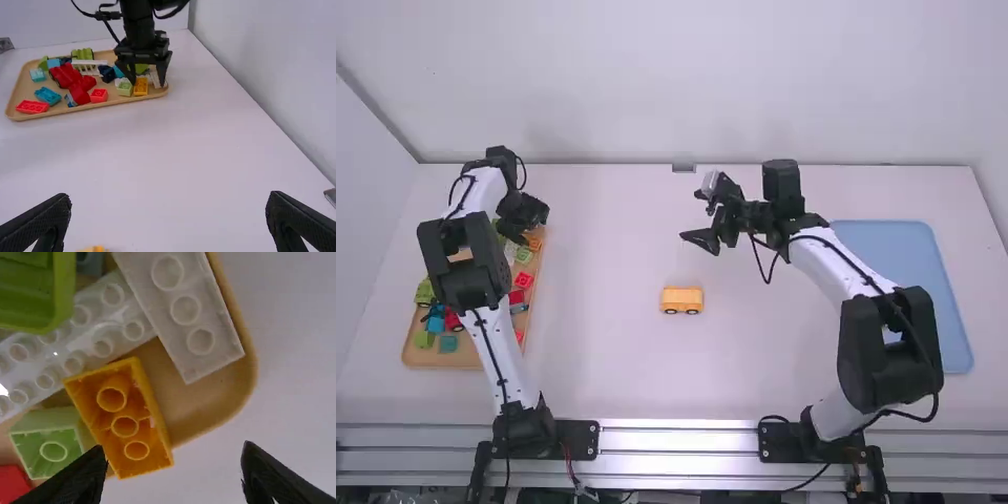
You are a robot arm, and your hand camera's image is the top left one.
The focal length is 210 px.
Along the viewing direction, how far away is the wooden tray seen at (134, 100), in inches? A rough figure will do.
20 in
how far left or right do the fingers have to go to be in line with the wooden tray seen at (134, 100)
Report lengths in inches. A rough figure will do.
Left 3 in
